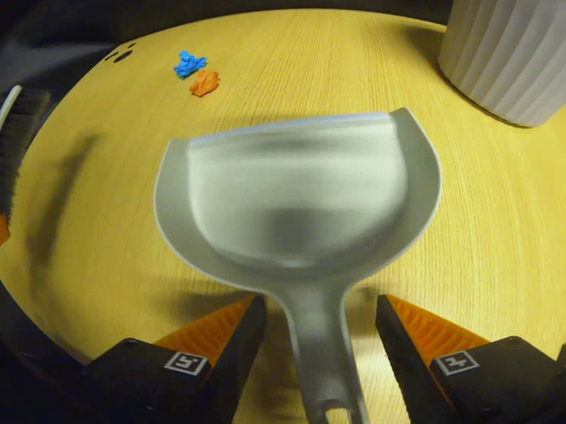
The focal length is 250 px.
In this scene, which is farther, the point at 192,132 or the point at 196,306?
the point at 192,132

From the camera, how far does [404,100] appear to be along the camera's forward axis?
0.211 m

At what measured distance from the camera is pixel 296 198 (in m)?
0.180

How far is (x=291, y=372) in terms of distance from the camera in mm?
140

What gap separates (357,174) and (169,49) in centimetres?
44.0

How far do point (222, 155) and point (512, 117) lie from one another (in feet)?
1.031

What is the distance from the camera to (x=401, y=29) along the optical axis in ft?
0.924

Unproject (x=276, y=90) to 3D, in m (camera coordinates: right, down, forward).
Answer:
(-0.011, -0.147, 0.237)

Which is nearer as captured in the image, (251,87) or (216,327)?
(216,327)

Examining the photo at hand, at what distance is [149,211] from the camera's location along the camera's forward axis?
20.3cm

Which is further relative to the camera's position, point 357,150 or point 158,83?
point 158,83

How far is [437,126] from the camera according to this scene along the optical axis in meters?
0.194

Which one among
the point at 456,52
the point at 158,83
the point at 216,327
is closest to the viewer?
the point at 216,327

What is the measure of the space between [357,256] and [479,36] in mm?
269

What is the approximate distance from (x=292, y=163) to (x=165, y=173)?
10.0 cm

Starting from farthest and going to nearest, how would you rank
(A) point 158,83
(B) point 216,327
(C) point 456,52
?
(A) point 158,83
(C) point 456,52
(B) point 216,327

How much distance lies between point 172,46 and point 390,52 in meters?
0.387

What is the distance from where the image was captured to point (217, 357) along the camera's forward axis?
85 mm

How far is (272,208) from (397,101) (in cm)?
17.9

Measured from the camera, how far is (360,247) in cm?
15.9

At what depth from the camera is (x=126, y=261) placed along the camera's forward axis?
0.189 meters

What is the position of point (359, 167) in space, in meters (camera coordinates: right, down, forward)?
(0.058, -0.038, 0.178)

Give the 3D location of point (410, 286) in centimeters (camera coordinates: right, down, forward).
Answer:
(8.6, 6.1, 14.8)
